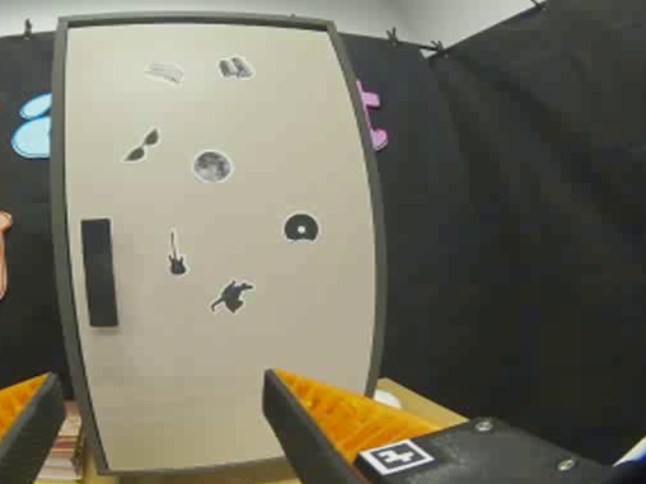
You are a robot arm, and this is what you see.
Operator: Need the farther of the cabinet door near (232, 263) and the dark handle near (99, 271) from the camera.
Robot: Farther: the cabinet door
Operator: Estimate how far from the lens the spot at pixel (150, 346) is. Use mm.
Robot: It's 449 millimetres away.
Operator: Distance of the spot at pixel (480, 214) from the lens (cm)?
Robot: The spot at pixel (480, 214) sits about 143.3 centimetres away.
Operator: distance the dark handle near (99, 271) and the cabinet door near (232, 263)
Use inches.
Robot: 6.3 inches or so.
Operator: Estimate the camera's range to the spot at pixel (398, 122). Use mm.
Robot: Roughly 1355 millimetres from the viewpoint.
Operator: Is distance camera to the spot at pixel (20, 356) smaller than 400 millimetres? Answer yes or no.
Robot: no
